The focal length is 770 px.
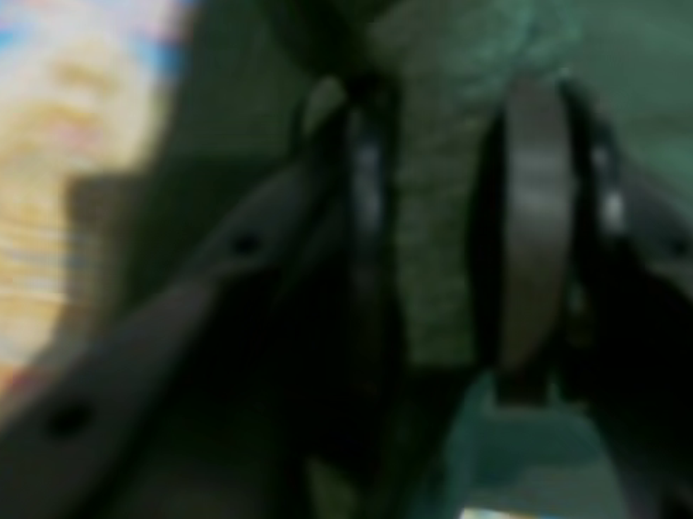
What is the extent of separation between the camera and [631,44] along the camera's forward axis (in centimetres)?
17.4

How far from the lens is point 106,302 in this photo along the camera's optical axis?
20.4 centimetres

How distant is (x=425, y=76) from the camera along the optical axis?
103 millimetres

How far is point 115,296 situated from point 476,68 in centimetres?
13.0

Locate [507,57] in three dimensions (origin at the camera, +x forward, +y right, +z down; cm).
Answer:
(10.3, 2.2, -2.8)

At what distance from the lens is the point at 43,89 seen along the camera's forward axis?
195 millimetres

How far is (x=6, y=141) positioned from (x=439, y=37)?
0.433ft

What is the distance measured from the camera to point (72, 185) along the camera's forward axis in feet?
0.653

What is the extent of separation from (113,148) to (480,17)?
12.1 cm

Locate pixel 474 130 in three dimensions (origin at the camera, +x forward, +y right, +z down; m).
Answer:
(0.103, 0.018, -0.018)

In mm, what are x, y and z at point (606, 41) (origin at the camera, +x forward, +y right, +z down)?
(173, 62, -52)

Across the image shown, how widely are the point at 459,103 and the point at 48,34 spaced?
12.8 centimetres

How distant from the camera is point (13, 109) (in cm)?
19.5

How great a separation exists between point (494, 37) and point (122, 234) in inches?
4.96

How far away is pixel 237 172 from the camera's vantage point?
185 mm

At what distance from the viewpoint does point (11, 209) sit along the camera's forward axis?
20.0 cm

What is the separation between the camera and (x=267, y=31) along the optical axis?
0.598ft
